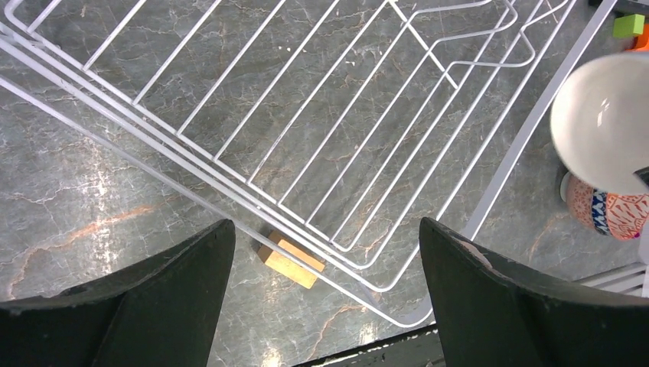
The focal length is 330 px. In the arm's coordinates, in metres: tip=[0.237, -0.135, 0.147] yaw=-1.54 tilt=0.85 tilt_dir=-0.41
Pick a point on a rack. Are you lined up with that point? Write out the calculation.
Rack: pixel (344, 242)
Spot straight below the gripper: (252, 186)
Error right in the image: about 0.087 m
Error up in the image: about -0.061 m
Image right, in the arm's axes = (cos(yaw), sin(yaw)) = (cos(-1.54), sin(-1.54)) = (0.031, -1.000)
Image up, in the arm's axes = (-sin(yaw), cos(yaw)) = (1.000, 0.031)
Move = error right * image right + error up * image up = 0.087 * (0.031, -1.000) + (-0.061) * (1.000, 0.031) = (-0.058, -0.089) m
New position = tip + move = (0.237, -0.135) + (-0.058, -0.089) = (0.179, -0.224) m
Distance to move = sqrt((-0.058)^2 + (-0.089)^2) = 0.106 m
Lined up (within 0.02 m)? 0.106 >= 0.02, so no
